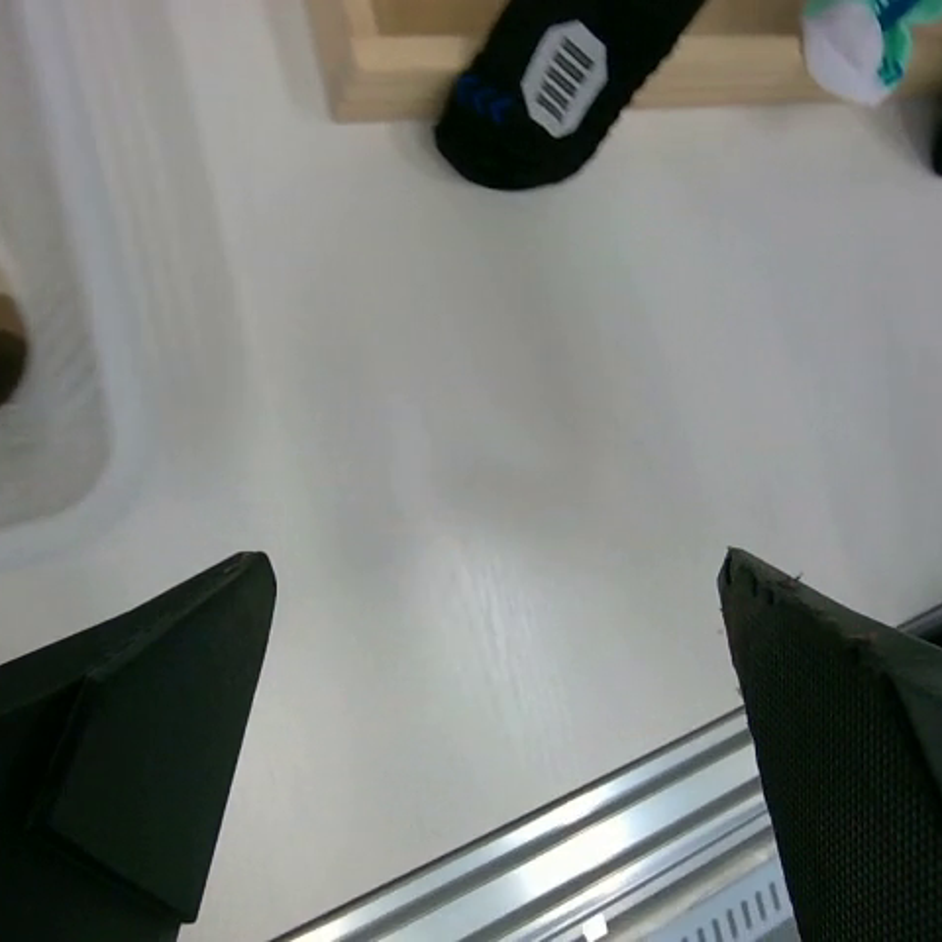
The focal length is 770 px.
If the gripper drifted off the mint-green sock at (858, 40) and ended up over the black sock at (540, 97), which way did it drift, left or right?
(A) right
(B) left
(B) left
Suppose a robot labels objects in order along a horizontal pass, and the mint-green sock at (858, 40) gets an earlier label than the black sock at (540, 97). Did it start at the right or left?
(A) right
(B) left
(A) right
